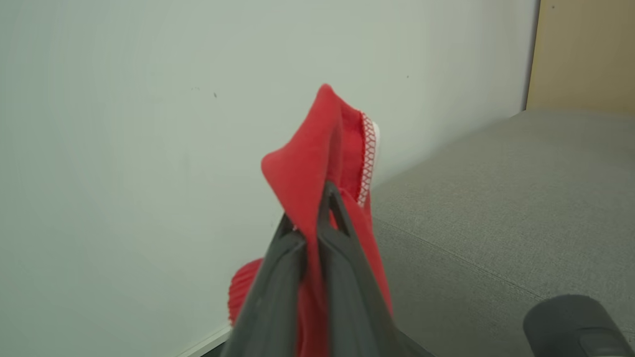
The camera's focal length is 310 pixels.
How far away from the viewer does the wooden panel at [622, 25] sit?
96.7 centimeters.
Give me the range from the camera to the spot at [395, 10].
76.8 centimeters.
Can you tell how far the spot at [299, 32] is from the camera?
62.6 centimeters.
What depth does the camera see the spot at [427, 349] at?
56.0 centimeters.
